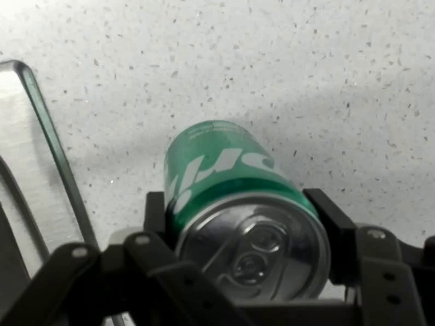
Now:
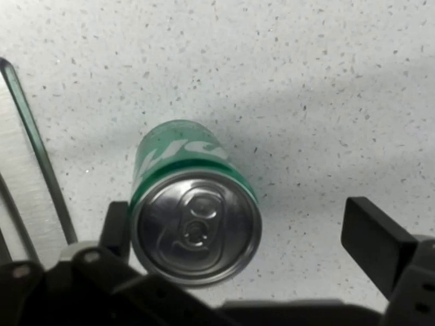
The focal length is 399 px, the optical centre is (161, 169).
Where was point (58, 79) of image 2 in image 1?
[80, 83]
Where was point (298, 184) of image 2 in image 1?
[342, 190]
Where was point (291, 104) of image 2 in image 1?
[333, 102]
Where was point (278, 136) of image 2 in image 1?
[320, 137]
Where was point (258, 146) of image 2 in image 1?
[297, 148]
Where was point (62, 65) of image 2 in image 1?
[83, 67]
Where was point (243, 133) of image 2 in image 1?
[281, 135]
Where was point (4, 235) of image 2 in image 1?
[22, 254]
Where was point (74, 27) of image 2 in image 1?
[97, 25]
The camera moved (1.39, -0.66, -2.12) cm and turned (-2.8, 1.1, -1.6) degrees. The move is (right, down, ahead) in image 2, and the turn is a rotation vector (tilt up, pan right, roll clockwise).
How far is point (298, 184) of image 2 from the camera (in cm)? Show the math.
Match in image 1: (342, 190)
Lens distortion: small
Without the rotation = (342, 190) rotated by (2.8, -1.1, 1.6) degrees = (332, 175)
Disparity in x = 332 − 298 = 34 px
Pixels from centre = 332 − 161 = 171 px
Depth = (focal length × move right − pixels from centre × move ahead) / disparity = (399 × 1.39 − 171 × (-2.12)) / 34 = (554.61 − (-362.52)) / 34 = 917.13 / 34 = 27.0 cm
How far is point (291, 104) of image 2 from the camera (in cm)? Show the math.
Match in image 1: (333, 102)
Lens distortion: small
Without the rotation = (333, 102) rotated by (2.8, -1.1, 1.6) degrees = (328, 87)
Disparity in x = 328 − 291 = 37 px
Pixels from centre = 328 − 161 = 167 px
Depth = (focal length × move right − pixels from centre × move ahead) / disparity = (399 × 1.39 − 167 × (-2.12)) / 37 = (554.61 − (-354.04)) / 37 = 908.65 / 37 = 24.6 cm
